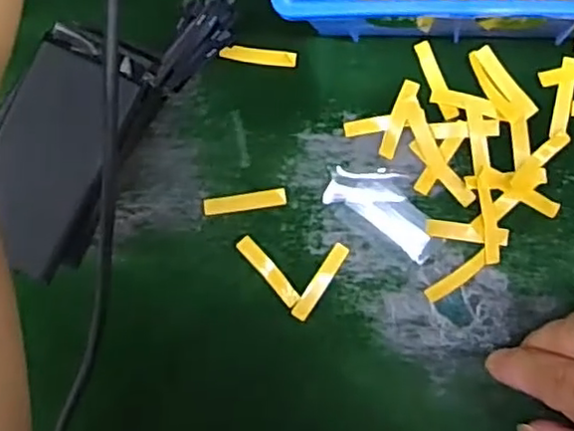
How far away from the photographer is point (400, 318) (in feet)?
0.982

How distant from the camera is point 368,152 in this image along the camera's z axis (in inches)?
11.93

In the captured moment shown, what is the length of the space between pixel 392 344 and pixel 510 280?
0.204 ft

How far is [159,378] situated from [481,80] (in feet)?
0.676

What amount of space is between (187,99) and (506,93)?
15.4 cm

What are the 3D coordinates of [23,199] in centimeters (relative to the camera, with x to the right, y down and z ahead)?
(-9.9, -0.7, 26.3)

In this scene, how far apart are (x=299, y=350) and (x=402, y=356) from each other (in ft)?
0.156

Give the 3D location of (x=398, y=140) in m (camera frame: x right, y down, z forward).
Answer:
(0.053, -0.035, 0.297)

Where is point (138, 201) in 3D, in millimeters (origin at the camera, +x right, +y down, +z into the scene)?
(-70, -7, 326)

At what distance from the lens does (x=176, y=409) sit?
12.61 inches

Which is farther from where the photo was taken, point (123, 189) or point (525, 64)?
point (123, 189)

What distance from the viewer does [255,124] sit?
1.034 ft

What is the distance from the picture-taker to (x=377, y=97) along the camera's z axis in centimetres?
30.3

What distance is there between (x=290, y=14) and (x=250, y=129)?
7.7 centimetres

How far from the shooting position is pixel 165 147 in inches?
12.80

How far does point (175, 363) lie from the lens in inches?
12.61

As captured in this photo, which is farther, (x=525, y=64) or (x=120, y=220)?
(x=120, y=220)

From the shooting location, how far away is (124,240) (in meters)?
0.327

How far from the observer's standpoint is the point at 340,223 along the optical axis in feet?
1.004

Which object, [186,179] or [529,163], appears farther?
[186,179]

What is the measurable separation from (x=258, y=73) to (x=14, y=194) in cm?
11.9
